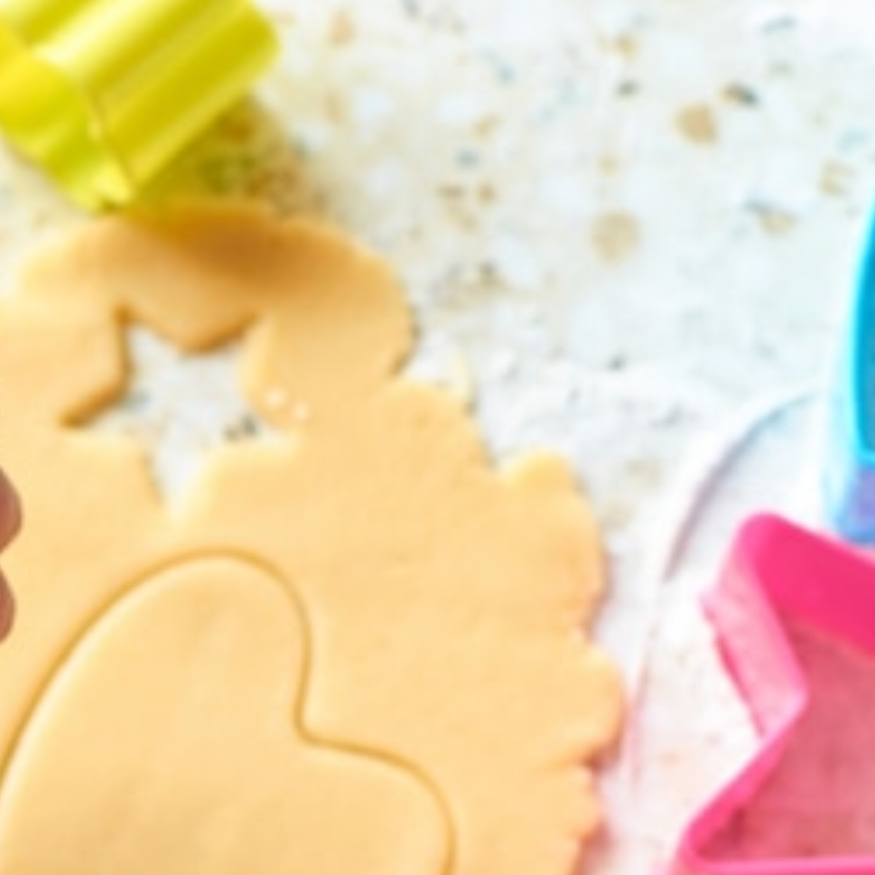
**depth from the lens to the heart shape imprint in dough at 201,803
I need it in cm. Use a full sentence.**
In camera coordinates, the heart shape imprint in dough at 201,803 has a depth of 54.3 centimeters.

